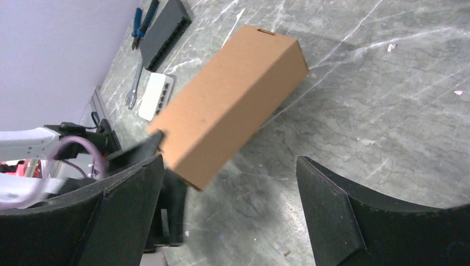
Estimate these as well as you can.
How much does the wrist need to advance for the fingertips to be even with the box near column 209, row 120 (cm)? -> 8.1 centimetres.
left or right of the gripper, the box? -> Left.
